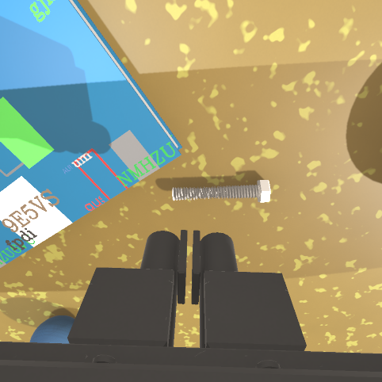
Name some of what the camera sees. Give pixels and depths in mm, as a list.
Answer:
- bolt [227, 192]: 157 mm

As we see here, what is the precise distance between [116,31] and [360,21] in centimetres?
10.7

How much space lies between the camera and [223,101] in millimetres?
141

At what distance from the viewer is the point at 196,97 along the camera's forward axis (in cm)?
14.0

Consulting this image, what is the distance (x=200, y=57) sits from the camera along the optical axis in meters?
0.13

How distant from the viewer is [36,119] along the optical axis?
13.6 cm

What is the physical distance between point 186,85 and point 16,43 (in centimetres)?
7.5

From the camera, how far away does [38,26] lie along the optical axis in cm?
11.7

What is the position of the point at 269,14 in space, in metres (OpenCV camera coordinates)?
(0.034, -0.076, 0.122)

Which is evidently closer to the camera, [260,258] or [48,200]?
[48,200]

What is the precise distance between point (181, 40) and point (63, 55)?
0.171ft

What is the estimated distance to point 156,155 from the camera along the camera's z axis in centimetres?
14.4

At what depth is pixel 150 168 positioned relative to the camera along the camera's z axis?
14.8cm

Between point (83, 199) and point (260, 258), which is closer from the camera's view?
point (83, 199)

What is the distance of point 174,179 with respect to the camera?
164 millimetres

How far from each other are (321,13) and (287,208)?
0.10 meters

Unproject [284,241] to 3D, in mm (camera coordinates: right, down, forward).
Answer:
(63, 34, 185)
